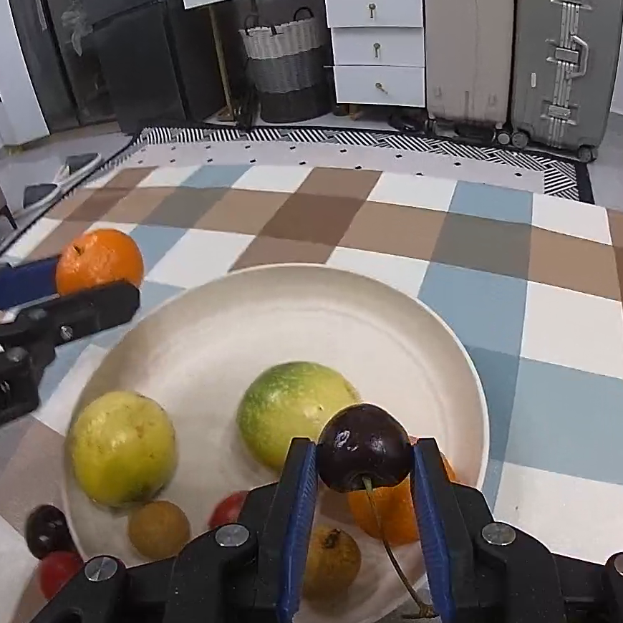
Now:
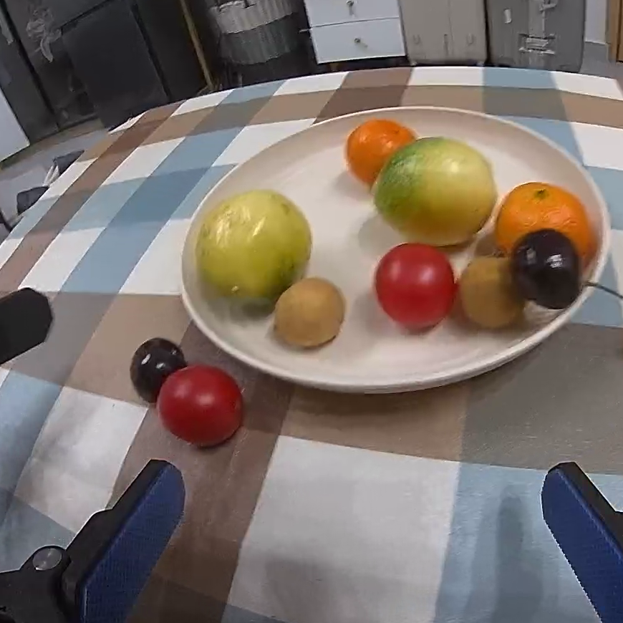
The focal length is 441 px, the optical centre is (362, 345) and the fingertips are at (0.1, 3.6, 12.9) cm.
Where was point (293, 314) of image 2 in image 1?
[139, 533]
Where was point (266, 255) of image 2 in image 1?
[117, 477]
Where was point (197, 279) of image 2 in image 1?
[71, 470]
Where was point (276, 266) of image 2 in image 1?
[128, 487]
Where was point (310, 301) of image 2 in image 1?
[148, 537]
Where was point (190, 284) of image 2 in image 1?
[68, 470]
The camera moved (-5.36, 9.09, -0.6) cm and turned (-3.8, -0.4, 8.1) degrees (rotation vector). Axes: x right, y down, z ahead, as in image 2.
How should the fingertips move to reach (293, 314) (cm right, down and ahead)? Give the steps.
In image 1: (139, 533)
Lens distortion: too large to triangulate
Depth by eye ~ 16.5 cm
Right of the camera = (x - centre x) * depth / focal length = (293 - 362) * 16.5 / 441 = -2.6 cm
Down from the camera = (y - centre y) * depth / focal length = (314 - 345) * 16.5 / 441 = -1.2 cm
Offset = (right, down, depth) - fingertips = (-2.6, -1.2, 16.5) - (0.1, 3.6, 12.9) = (-2.7, -4.8, 3.6) cm
Between the fingers? no
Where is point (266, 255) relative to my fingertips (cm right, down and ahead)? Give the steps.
In image 1: (117, 477)
Lens distortion: too large to triangulate
Depth by eye ~ 17.6 cm
Right of the camera ~ -4.0 cm
Down from the camera ~ -3.7 cm
Offset = (right, down, depth) - fingertips = (-4.0, -3.7, 17.6) - (0.1, 3.6, 12.9) = (-4.1, -7.3, 4.7) cm
Between the fingers? no
